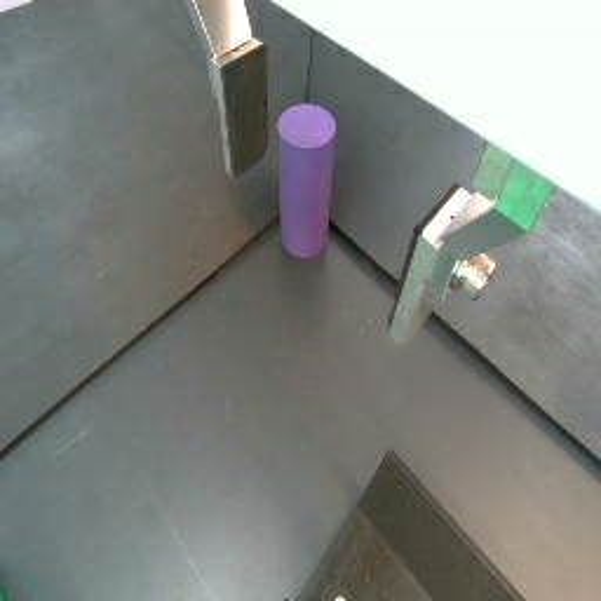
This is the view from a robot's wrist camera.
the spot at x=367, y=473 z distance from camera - 28.0 centimeters
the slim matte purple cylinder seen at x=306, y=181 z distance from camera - 32.0 centimeters
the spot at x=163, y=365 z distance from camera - 32.1 centimeters
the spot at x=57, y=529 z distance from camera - 25.9 centimeters
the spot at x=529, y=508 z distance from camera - 26.9 centimeters
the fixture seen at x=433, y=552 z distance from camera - 23.4 centimeters
